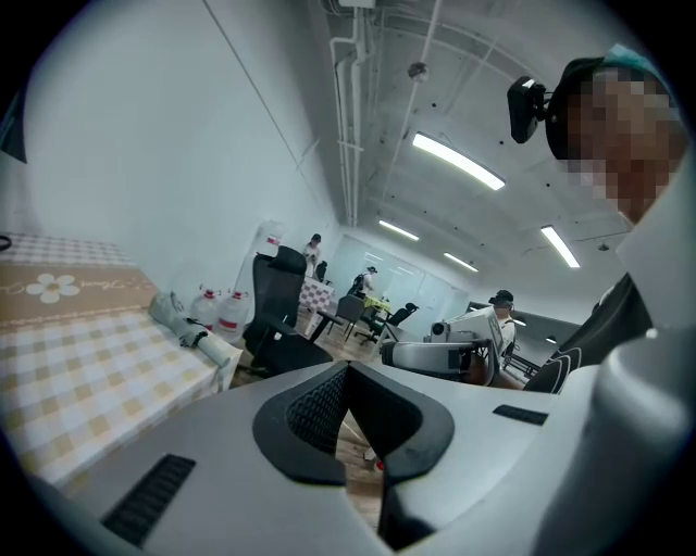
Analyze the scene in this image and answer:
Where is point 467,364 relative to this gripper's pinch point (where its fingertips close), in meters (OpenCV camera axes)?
(0.129, 0.044, 0.042)

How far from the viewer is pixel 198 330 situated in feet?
1.069

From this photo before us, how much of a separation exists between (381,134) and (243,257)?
3.116m

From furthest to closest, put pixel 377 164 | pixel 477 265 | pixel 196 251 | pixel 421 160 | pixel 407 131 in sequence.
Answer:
pixel 477 265 → pixel 377 164 → pixel 421 160 → pixel 407 131 → pixel 196 251

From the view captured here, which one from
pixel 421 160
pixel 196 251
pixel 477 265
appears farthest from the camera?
pixel 477 265

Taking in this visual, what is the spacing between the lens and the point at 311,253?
3378 mm

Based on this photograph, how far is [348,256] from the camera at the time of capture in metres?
5.033

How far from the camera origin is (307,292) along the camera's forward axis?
225.7 centimetres

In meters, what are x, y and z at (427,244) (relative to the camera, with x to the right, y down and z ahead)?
(2.556, -1.117, 4.856)

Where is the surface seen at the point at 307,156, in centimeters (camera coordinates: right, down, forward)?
(-55.0, -169.9, 192.3)

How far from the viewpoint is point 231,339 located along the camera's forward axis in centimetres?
133.0

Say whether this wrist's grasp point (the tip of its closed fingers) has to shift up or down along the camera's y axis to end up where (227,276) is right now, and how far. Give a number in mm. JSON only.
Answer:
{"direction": "up", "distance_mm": 93}

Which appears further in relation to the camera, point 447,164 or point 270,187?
point 447,164

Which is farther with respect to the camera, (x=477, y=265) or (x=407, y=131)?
(x=477, y=265)

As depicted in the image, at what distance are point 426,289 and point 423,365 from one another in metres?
5.352

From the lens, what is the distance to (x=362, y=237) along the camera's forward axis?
16.430 feet

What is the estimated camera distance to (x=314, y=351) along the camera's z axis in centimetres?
120.7

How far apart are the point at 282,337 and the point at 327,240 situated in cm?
366.7

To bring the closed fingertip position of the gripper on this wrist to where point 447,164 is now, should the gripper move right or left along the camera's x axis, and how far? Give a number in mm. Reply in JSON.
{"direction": "right", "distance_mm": 1802}

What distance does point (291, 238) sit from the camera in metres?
2.660

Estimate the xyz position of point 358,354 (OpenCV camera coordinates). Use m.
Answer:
(0.177, 1.194, 2.489)

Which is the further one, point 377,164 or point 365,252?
point 365,252

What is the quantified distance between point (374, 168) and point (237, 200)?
327.5cm

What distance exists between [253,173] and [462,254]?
229.58 inches

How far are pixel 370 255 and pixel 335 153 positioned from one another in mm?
3020

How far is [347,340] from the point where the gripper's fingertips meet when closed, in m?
2.925

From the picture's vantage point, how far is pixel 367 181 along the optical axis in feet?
11.649
